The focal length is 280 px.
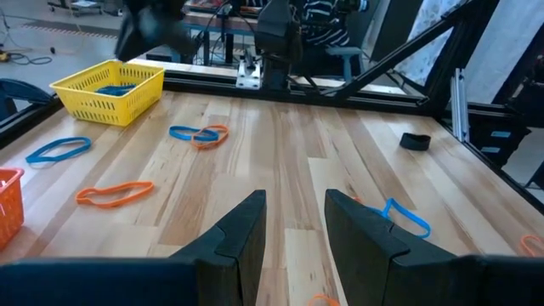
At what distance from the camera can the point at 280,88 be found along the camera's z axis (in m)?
0.581

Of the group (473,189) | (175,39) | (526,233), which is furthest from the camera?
(473,189)

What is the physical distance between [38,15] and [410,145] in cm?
564.1

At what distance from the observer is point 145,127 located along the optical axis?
0.438 metres

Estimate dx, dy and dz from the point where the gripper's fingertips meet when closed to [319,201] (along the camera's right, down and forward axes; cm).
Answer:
(4.7, 3.8, 23.4)

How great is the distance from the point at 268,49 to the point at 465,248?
442mm

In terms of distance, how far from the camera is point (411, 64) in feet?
11.048

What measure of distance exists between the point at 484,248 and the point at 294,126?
0.322 m

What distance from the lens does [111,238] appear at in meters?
0.265

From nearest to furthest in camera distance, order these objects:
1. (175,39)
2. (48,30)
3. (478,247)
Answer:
(175,39), (478,247), (48,30)

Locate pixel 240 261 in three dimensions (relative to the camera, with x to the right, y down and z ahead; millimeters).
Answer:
(-7, 22, 58)

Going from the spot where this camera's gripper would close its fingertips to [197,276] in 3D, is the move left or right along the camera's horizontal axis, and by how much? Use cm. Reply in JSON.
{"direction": "left", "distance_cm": 2.0}

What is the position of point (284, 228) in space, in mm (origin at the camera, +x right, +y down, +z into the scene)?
(12, 80, 301)

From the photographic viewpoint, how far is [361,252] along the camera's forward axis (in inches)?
2.87

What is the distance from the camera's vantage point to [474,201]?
380 millimetres

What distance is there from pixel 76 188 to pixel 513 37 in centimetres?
303.8

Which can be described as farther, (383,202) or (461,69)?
(461,69)

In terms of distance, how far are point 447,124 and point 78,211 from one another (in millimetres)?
660

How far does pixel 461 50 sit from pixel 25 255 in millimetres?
729

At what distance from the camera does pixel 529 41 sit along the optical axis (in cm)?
209.7

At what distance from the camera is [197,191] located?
0.333 metres

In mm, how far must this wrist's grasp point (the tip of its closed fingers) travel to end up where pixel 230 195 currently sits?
233

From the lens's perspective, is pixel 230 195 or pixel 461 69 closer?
pixel 230 195

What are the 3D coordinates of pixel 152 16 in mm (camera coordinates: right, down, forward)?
(-120, -137, 270)

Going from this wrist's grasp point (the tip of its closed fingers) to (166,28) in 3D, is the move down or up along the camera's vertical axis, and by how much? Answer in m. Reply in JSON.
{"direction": "up", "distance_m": 0.145}

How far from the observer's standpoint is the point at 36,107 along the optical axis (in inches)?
16.45

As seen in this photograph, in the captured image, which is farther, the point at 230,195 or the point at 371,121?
the point at 371,121
